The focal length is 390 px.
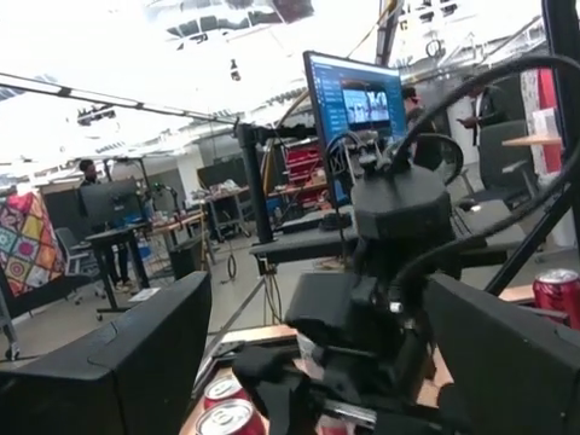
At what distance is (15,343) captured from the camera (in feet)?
12.492

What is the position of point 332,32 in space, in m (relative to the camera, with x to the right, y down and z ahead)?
(0.509, -2.206, 4.667)

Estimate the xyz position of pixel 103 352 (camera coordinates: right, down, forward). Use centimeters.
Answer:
(-3.0, 2.2, 6.2)

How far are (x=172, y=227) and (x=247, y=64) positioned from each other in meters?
2.299

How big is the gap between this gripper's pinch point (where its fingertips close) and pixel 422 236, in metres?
0.155

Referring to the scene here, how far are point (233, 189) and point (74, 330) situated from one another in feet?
8.792

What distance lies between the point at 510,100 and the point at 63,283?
5627mm

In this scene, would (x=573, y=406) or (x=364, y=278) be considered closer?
(x=573, y=406)

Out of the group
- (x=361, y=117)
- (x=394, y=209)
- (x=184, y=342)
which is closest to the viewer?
(x=184, y=342)

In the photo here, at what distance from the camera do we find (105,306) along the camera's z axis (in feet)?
14.656

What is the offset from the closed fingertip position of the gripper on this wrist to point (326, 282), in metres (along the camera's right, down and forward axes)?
(0.013, 0.018, 0.120)

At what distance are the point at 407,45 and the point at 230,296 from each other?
3.703 meters

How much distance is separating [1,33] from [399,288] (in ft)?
14.293

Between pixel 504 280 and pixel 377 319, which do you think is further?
pixel 504 280

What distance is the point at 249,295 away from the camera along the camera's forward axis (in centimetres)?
394.6

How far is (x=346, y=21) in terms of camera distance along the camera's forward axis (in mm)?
4579

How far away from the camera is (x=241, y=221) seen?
569.8cm

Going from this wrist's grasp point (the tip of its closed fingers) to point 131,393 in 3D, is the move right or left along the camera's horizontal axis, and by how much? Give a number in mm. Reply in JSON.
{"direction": "left", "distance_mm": 34}

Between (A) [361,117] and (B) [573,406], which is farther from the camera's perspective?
(A) [361,117]

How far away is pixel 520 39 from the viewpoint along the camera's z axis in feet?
15.427

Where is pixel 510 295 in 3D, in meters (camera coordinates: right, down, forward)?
(0.448, 0.159, 0.795)

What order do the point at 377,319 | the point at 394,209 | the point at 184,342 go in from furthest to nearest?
the point at 394,209 > the point at 377,319 > the point at 184,342

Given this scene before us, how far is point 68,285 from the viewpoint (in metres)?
5.103

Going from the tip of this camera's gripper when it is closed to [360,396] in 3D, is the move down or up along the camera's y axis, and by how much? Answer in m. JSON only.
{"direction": "down", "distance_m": 0.086}

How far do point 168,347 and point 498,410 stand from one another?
66 millimetres

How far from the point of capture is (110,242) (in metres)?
4.223

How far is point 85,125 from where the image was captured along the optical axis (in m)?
5.077
